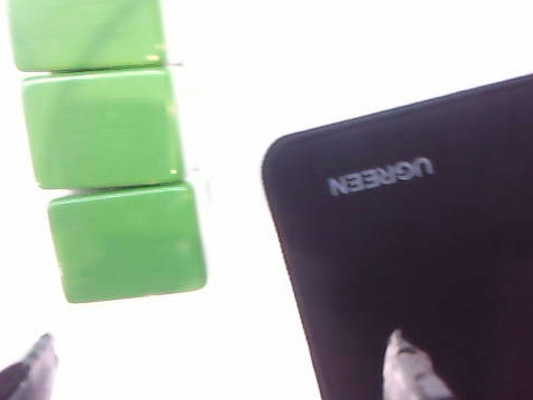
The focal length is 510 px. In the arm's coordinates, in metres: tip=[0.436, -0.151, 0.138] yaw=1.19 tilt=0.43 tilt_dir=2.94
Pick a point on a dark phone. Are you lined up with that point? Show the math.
Dark phone: at (453, 220)
Going straight down, the gripper lands at: (265, 230)
Offset right in the image ≈ 0.067 m
Offset up in the image ≈ 0.007 m
Image right, in the arm's axes = (cos(yaw), sin(yaw)) = (cos(1.19), sin(1.19)) = (0.372, 0.928)
Image up, in the arm's axes = (-sin(yaw), cos(yaw)) = (-0.928, 0.372)
Move = offset right * image right + offset up * image up = 0.067 * (0.372, 0.928) + 0.007 * (-0.928, 0.372) = (0.018, 0.065) m
Target = tip + move = (0.436, -0.151) + (0.018, 0.065) = (0.454, -0.086) m
Distance to move = sqrt(0.018^2 + 0.065^2) = 0.067 m
Lined up (within 0.02 m)? 0.067 >= 0.02, so no
